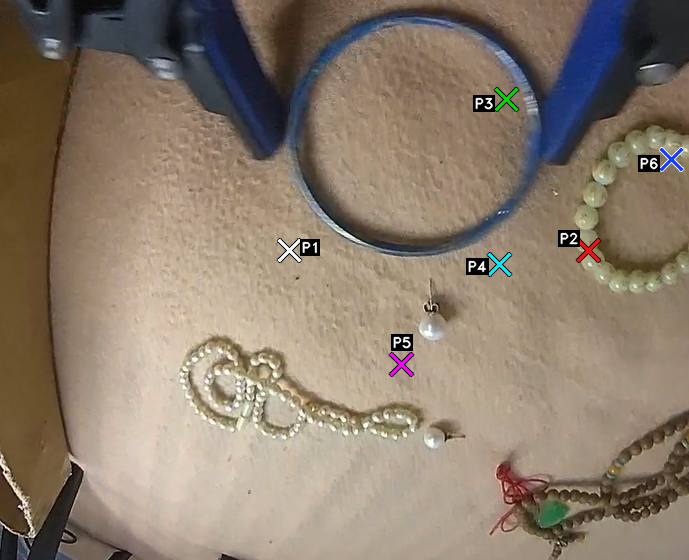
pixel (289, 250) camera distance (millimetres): 132
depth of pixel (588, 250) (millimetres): 117
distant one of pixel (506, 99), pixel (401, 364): pixel (401, 364)
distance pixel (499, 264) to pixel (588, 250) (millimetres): 29
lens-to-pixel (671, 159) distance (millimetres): 104
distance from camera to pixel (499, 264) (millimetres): 127
